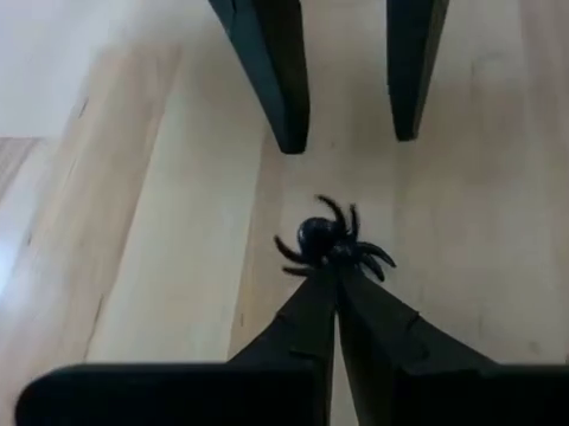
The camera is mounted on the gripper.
Of the surface at column 428, row 225 and the surface at column 181, row 84, which one is farther from the camera? Answer in a sentence.
The more distant is the surface at column 181, row 84.
The surface at column 4, row 43 vs the surface at column 352, row 175: how much deeper into the scene is the first? (Unit: m) No need to be exact. Answer in a sentence.
The gap is 0.07 m.
What's the depth of the surface at column 551, row 122 in this frame? (Unit: m) No need to be exact. Answer in a sentence.
It's roughly 0.12 m from the lens.
Which is the more distant of the surface at column 355, row 391 and the surface at column 334, row 44? Answer in a sentence.
It would be the surface at column 334, row 44.
